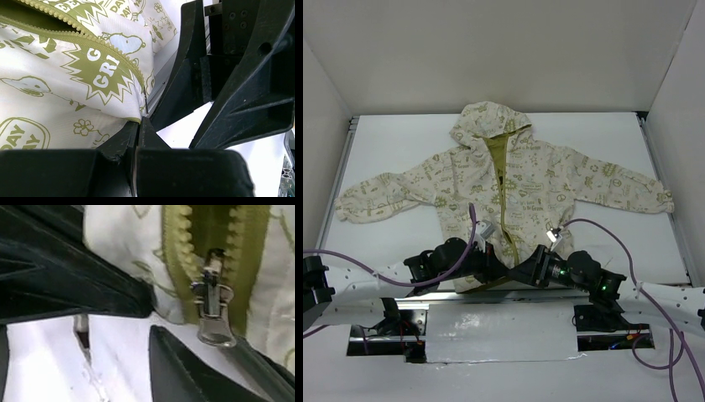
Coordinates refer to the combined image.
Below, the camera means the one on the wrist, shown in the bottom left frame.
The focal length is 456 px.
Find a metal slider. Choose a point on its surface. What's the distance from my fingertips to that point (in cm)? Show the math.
Where the fingertips would meet: pixel (76, 336), depth: about 14.9 cm
Metal slider: pixel (214, 306), depth: about 12.6 cm
Ahead = object depth - fingertip depth = 12.6 - 14.9 = -2.3 cm
Right of the fingertips: about 3.9 cm
Down from the fingertips: about -1.1 cm
Distance = sqrt(ahead^2 + right^2 + down^2) = sqrt((-2.3)^2 + 3.9^2 + (-1.1)^2) = 4.7 cm
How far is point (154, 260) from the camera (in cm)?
13.0
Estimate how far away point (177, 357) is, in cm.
11.3
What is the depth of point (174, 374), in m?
0.106
